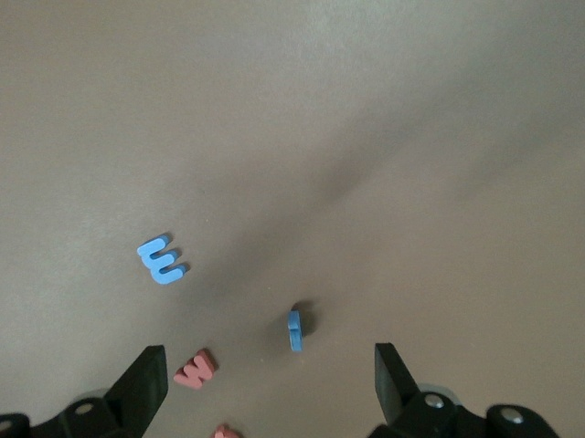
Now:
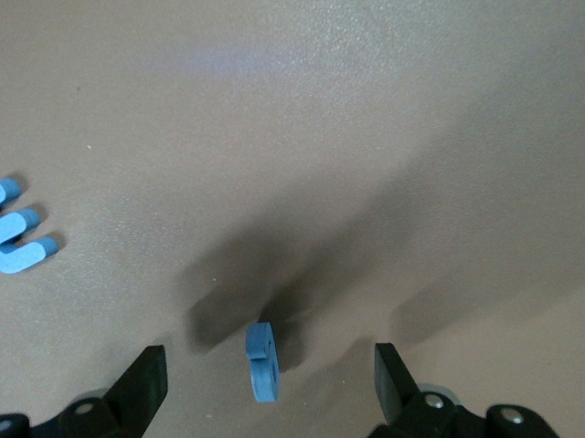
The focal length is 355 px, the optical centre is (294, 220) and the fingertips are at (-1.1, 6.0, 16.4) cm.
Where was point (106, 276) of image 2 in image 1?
[213, 286]
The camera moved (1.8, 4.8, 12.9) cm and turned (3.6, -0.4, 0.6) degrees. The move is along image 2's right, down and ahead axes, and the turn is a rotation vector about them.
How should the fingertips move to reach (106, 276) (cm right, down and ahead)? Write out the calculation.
In image 1: (213, 286)
Lens distortion: small
Without the rotation = (213, 286) rotated by (-3.6, 0.4, -0.6) degrees = (215, 310)
Disparity in x = 215 − 106 = 109 px
Pixels from centre = 215 − 294 = -79 px
Depth = (focal length × move right − pixels from centre × move ahead) / disparity = (355 × 1.8 − (-79) × 12.9) / 109 = (639 − (-1019.1)) / 109 = 1658.1 / 109 = 15.2 cm
Right of the camera = (x − centre x) × depth / focal length = (106 − 294) × 15.2 / 355 = -8.0 cm
Down from the camera = (y − centre y) × depth / focal length = (276 − 220) × 15.2 / 355 = 2.4 cm
From the fingertips = (right, down, depth) − fingertips = (-8.0, 2.4, 15.2) − (-1.1, 6.0, 16.4) = (-6.9, -3.6, -1.2) cm
Between the fingers? no
